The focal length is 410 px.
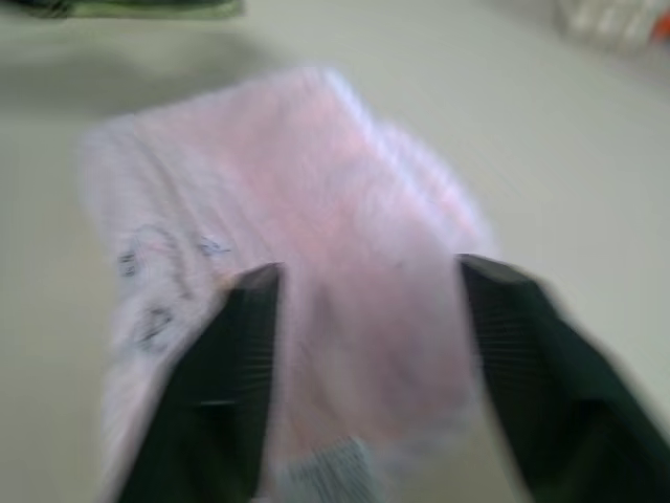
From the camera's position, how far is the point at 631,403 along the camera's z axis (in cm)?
6.3

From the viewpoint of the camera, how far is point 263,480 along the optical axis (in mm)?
77

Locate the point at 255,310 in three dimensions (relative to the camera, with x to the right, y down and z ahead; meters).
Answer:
(-0.014, 0.011, 0.077)

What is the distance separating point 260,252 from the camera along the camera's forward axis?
5.36 inches

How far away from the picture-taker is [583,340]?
0.226 ft

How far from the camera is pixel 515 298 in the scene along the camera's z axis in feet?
0.25

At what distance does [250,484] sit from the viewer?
0.233ft

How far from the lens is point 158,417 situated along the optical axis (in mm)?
62

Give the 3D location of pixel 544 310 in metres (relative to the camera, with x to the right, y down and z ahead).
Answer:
(0.039, 0.011, 0.074)

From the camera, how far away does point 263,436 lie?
7.6 cm

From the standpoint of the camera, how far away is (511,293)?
0.08 metres

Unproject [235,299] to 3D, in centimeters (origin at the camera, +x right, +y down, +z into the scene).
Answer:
(-1.8, 0.9, 8.0)
